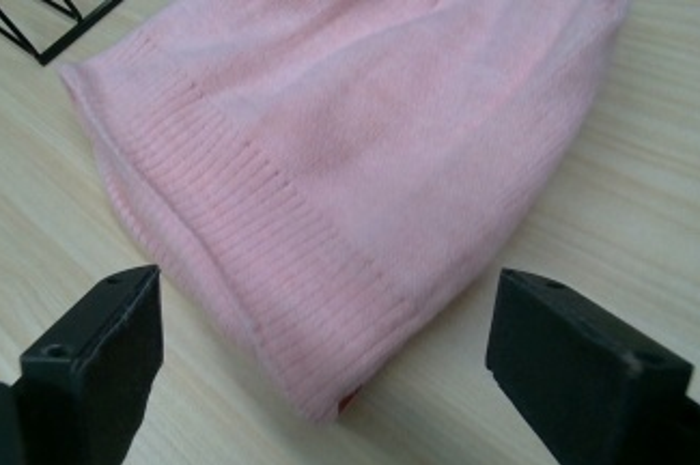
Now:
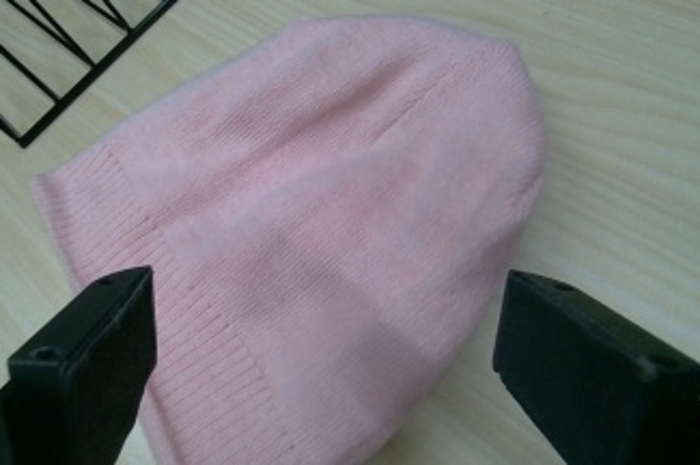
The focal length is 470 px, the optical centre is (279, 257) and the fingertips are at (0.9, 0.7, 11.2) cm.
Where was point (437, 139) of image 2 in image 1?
out of view
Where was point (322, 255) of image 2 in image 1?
[390, 101]
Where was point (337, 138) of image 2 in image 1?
[390, 11]
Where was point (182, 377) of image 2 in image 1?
[238, 235]
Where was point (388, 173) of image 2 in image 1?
[454, 22]
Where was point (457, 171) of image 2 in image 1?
[535, 2]
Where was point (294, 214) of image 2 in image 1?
[357, 63]
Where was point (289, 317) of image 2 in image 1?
[357, 172]
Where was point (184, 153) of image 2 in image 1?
[230, 29]
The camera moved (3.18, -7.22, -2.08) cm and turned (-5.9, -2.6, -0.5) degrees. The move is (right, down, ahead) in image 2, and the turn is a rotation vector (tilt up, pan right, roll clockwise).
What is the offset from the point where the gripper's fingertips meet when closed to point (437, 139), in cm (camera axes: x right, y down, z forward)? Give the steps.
Same point in image 1: out of view, so can't triangulate
Depth ~ 18.3 cm
Right of the camera = (x - centre x) * depth / focal length = (437 - 279) * 18.3 / 470 = 6.2 cm
Down from the camera = (y - centre y) * depth / focal length = (139 - 257) * 18.3 / 470 = -4.6 cm
Offset = (right, down, depth) - fingertips = (6.2, -4.6, 18.3) - (0.9, 0.7, 11.2) = (5.3, -5.3, 7.1) cm
If I closed now, would that point be between the fingertips? no
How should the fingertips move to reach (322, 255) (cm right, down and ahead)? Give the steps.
Same point in image 1: (390, 101)
Lens distortion: small
Corrected for the turn = (390, 101) rotated by (5.9, 2.6, 0.5) degrees = (420, 44)
Shift in y = 44 - 255 = -211 px
Pixels from centre = 44 - 257 = -213 px
Depth = (focal length * move down - pixels from centre * move ahead) / shift = (470 * (-7.22) - (-213) * (-2.08)) / (-211) = (-3393.4 - 443.04) / (-211) = -3836.44 / (-211) = 18.2 cm
Right of the camera = (x - centre x) * depth / focal length = (322 - 279) * 18.2 / 470 = 1.7 cm
Down from the camera = (y - centre y) * depth / focal length = (255 - 257) * 18.2 / 470 = -0.1 cm
Offset = (right, down, depth) - fingertips = (1.7, -0.1, 18.2) - (0.9, 0.7, 11.2) = (0.8, -0.8, 7.0) cm
If I closed now, would that point be between the fingertips? no
